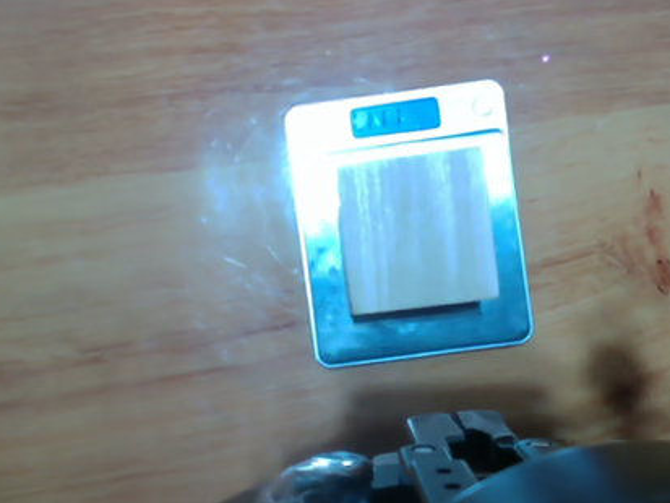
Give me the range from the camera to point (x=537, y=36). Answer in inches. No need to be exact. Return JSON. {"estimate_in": 15}
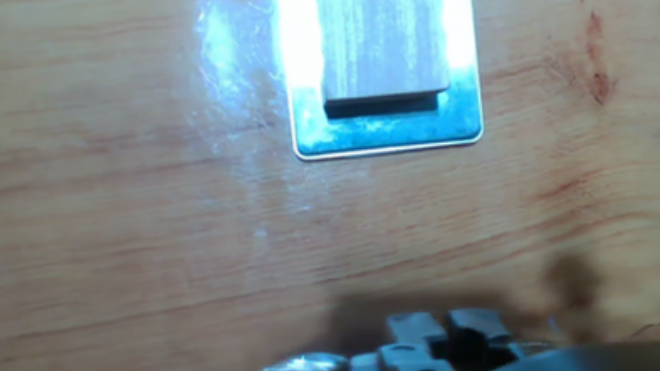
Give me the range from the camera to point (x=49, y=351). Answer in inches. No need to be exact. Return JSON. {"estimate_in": 17}
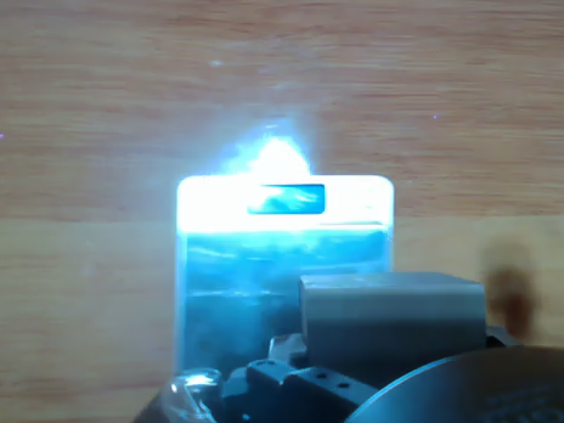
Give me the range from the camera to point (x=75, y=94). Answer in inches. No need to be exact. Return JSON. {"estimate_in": 11}
